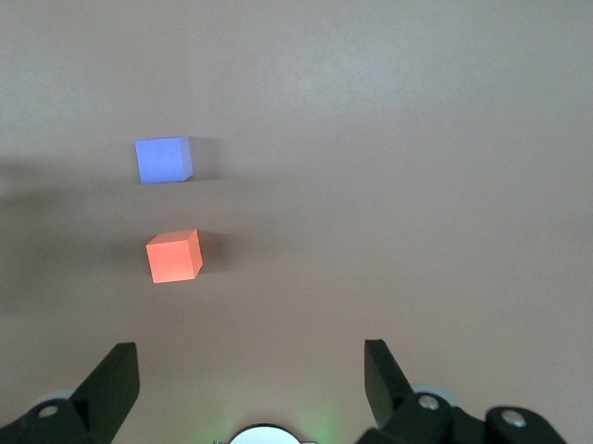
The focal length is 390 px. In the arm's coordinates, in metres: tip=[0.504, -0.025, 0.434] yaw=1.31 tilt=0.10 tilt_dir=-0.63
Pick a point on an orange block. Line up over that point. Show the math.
Orange block: at (173, 252)
Where the gripper would land: (277, 185)
Offset right in the picture ~ -0.150 m
Offset up in the picture ~ -0.087 m
Picture right, in the arm's axes = (cos(yaw), sin(yaw)) = (cos(1.31), sin(1.31)) = (0.258, 0.966)
Picture up, in the arm's axes = (-sin(yaw), cos(yaw)) = (-0.966, 0.258)
Move = offset right * picture right + offset up * picture up = -0.150 * (0.258, 0.966) + (-0.087) * (-0.966, 0.258) = (0.045, -0.167) m
Goal = tip + move = (0.504, -0.025) + (0.045, -0.167) = (0.549, -0.192) m
Length of the move = sqrt(0.045**2 + (-0.167)**2) = 0.173 m
Already lined up (within 0.02 m)? 0.173 >= 0.02, so no
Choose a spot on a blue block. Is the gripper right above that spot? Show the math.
Blue block: at (165, 161)
Where the gripper would land: (277, 185)
Offset right in the picture ~ -0.150 m
Offset up in the picture ~ 0.046 m
Picture right, in the arm's axes = (cos(yaw), sin(yaw)) = (cos(1.31), sin(1.31)) = (0.258, 0.966)
Picture up, in the arm's axes = (-sin(yaw), cos(yaw)) = (-0.966, 0.258)
Move = offset right * picture right + offset up * picture up = -0.150 * (0.258, 0.966) + 0.046 * (-0.966, 0.258) = (-0.083, -0.133) m
Goal = tip + move = (0.504, -0.025) + (-0.083, -0.133) = (0.421, -0.158) m
Length of the move = sqrt((-0.083)**2 + (-0.133)**2) = 0.157 m
Lined up (within 0.02 m)? 0.157 >= 0.02, so no
